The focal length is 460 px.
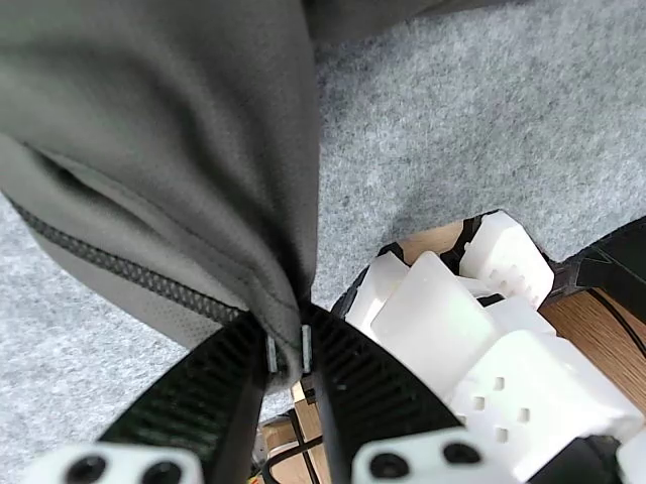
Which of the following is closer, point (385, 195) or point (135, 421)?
point (135, 421)

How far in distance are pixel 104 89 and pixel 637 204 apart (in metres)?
0.246

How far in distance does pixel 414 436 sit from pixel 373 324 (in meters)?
0.099

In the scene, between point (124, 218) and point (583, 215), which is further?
point (583, 215)

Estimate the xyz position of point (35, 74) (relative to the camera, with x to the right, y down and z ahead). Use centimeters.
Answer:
(-6.6, -3.9, 11.0)

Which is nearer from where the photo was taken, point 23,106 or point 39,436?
point 23,106

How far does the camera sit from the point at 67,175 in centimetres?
12.6

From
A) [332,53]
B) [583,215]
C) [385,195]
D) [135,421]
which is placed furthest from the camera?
[583,215]

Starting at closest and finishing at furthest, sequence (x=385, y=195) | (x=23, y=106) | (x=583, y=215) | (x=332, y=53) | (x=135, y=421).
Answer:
(x=135, y=421) < (x=23, y=106) < (x=332, y=53) < (x=385, y=195) < (x=583, y=215)

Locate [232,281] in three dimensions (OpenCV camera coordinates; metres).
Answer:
(-0.022, 0.013, 0.128)

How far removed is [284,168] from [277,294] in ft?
0.117

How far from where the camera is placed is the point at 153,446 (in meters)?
0.078

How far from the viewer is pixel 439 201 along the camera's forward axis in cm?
19.4

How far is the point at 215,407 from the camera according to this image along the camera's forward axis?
0.293 feet

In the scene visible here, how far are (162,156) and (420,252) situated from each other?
12.7 centimetres

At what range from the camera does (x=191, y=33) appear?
0.377ft

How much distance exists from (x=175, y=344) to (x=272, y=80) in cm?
12.1

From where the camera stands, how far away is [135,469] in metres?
0.070

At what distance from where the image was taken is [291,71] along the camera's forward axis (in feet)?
0.404

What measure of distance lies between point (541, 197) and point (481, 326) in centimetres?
10.3

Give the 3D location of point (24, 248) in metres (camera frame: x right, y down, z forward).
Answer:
(-0.094, 0.004, 0.152)

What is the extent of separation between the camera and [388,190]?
0.183 metres

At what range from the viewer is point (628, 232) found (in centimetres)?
23.8
